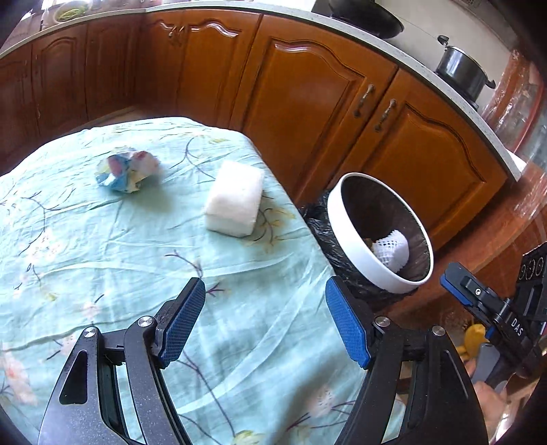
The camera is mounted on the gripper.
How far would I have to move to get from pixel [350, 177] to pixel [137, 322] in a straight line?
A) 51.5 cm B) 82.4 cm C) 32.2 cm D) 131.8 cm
C
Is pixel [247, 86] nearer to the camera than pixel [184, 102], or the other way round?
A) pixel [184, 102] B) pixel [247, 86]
B
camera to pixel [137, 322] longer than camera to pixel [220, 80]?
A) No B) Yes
A
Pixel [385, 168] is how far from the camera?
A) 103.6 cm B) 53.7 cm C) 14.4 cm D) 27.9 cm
B
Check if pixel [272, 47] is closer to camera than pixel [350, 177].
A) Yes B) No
B
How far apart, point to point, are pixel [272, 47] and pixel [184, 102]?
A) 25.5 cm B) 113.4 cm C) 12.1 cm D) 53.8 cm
D
